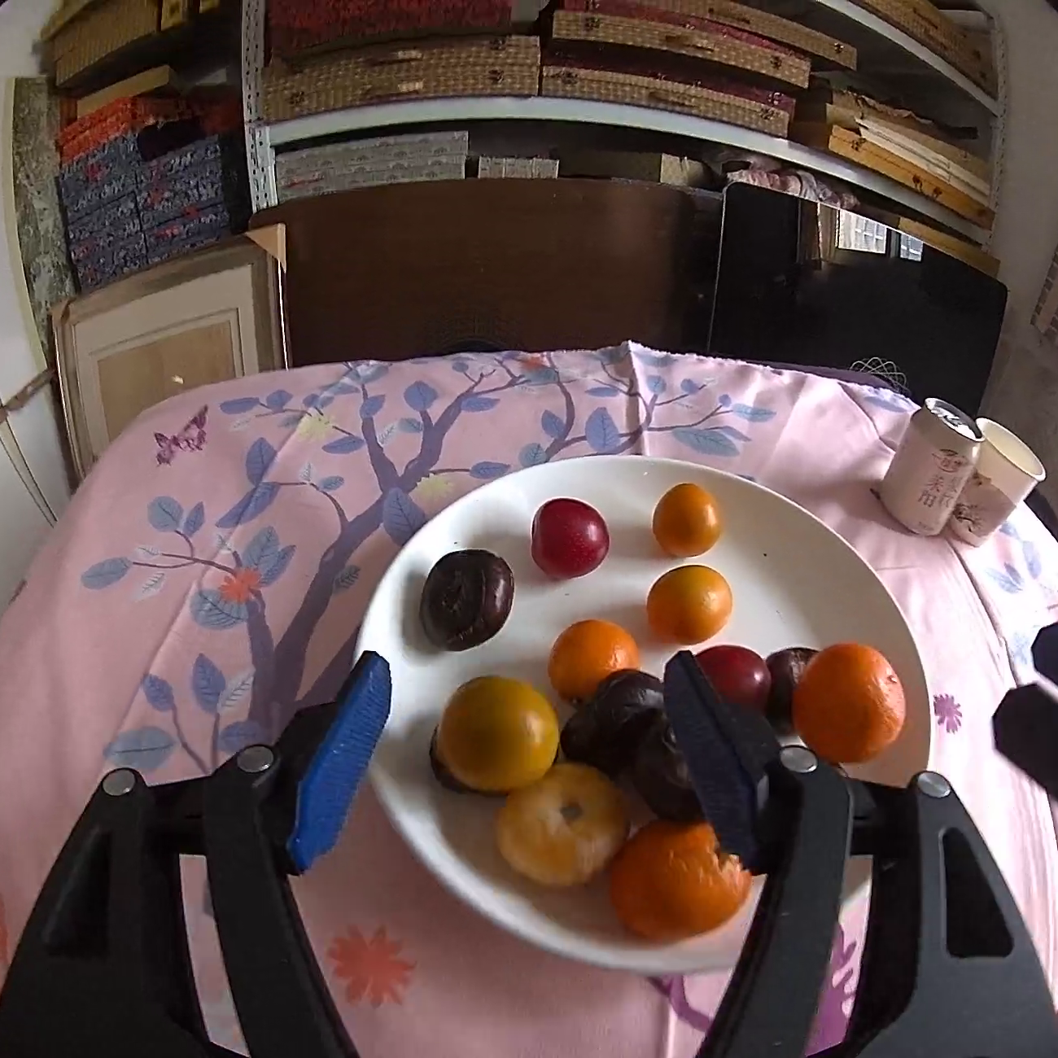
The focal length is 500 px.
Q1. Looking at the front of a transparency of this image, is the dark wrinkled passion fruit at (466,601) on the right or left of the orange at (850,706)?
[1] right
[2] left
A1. 2

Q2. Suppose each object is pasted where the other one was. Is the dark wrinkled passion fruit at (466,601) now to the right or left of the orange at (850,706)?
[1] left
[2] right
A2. 2

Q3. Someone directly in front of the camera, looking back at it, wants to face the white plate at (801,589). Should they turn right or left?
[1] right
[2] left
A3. 2

